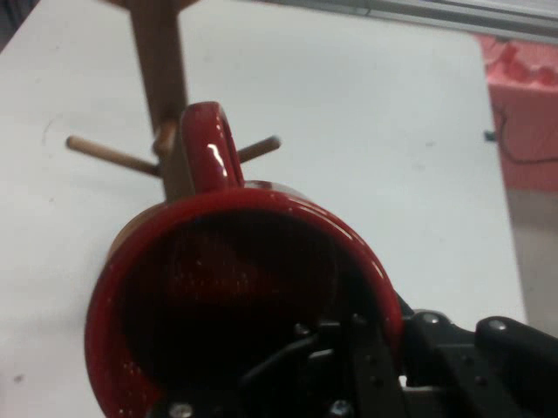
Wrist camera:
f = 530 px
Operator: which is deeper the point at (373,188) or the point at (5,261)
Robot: The point at (373,188)
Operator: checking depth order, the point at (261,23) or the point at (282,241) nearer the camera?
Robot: The point at (282,241)
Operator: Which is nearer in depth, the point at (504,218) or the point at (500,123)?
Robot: The point at (504,218)
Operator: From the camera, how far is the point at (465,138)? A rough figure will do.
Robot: 59 cm
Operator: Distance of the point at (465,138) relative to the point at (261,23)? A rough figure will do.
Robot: 31 cm
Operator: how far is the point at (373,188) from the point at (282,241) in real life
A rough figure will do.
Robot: 36 cm
